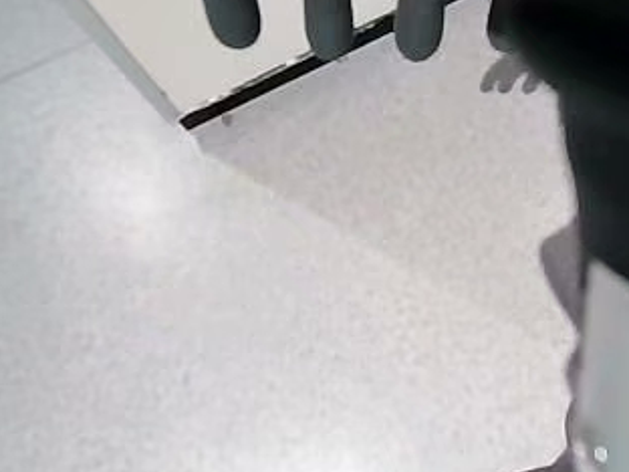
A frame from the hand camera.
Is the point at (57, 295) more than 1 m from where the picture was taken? No.
